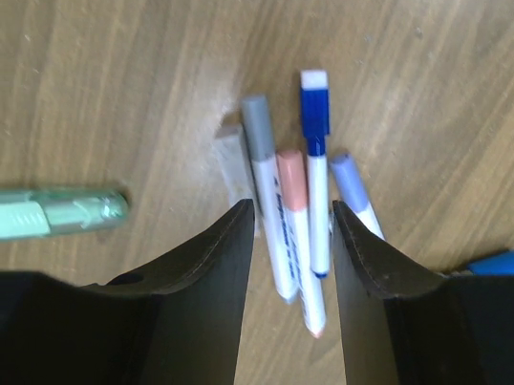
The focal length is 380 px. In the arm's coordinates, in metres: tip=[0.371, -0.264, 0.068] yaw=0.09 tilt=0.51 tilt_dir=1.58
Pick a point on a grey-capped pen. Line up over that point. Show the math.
Grey-capped pen: pixel (258, 132)
Where the gripper would land: (291, 171)
Error right in the image: about -0.015 m
Error up in the image: about 0.021 m
Image right, in the arm's axes = (cos(yaw), sin(yaw)) = (cos(0.09), sin(0.09)) = (0.996, 0.090)
Image up, in the arm's axes = (-sin(yaw), cos(yaw)) = (-0.090, 0.996)
Move = error right * image right + error up * image up = -0.015 * (0.996, 0.090) + 0.021 * (-0.090, 0.996) = (-0.017, 0.020) m
New position = tip + move = (0.371, -0.264) + (-0.017, 0.020) = (0.354, -0.244) m
Length of the move = sqrt((-0.017)^2 + 0.020^2) = 0.026 m
Already lined up (within 0.02 m)? 0.026 >= 0.02, so no
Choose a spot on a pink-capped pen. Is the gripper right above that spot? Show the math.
Pink-capped pen: pixel (291, 189)
Where the gripper would land: (291, 171)
Error right in the image: about 0.000 m
Error up in the image: about -0.009 m
Image right, in the arm's axes = (cos(yaw), sin(yaw)) = (cos(0.09), sin(0.09)) = (0.996, 0.090)
Image up, in the arm's axes = (-sin(yaw), cos(yaw)) = (-0.090, 0.996)
Move = error right * image right + error up * image up = 0.000 * (0.996, 0.090) + (-0.009) * (-0.090, 0.996) = (0.001, -0.009) m
New position = tip + move = (0.371, -0.264) + (0.001, -0.009) = (0.372, -0.273) m
Length of the move = sqrt(0.001^2 + (-0.009)^2) = 0.009 m
Lined up (within 0.02 m)? 0.009 < 0.02, so yes
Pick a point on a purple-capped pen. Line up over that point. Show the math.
Purple-capped pen: pixel (348, 182)
Where the gripper would land: (291, 171)
Error right in the image: about 0.029 m
Error up in the image: about -0.007 m
Image right, in the arm's axes = (cos(yaw), sin(yaw)) = (cos(0.09), sin(0.09)) = (0.996, 0.090)
Image up, in the arm's axes = (-sin(yaw), cos(yaw)) = (-0.090, 0.996)
Move = error right * image right + error up * image up = 0.029 * (0.996, 0.090) + (-0.007) * (-0.090, 0.996) = (0.030, -0.004) m
New position = tip + move = (0.371, -0.264) + (0.030, -0.004) = (0.401, -0.268) m
Length of the move = sqrt(0.030^2 + (-0.004)^2) = 0.030 m
Already lined up (within 0.02 m)? 0.030 >= 0.02, so no
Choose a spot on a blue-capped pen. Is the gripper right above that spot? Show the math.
Blue-capped pen: pixel (314, 108)
Where the gripper would land: (291, 171)
Error right in the image: about 0.011 m
Error up in the image: about 0.032 m
Image right, in the arm's axes = (cos(yaw), sin(yaw)) = (cos(0.09), sin(0.09)) = (0.996, 0.090)
Image up, in the arm's axes = (-sin(yaw), cos(yaw)) = (-0.090, 0.996)
Move = error right * image right + error up * image up = 0.011 * (0.996, 0.090) + 0.032 * (-0.090, 0.996) = (0.008, 0.033) m
New position = tip + move = (0.371, -0.264) + (0.008, 0.033) = (0.379, -0.231) m
Length of the move = sqrt(0.008^2 + 0.033^2) = 0.034 m
Lined up (within 0.02 m)? 0.034 >= 0.02, so no
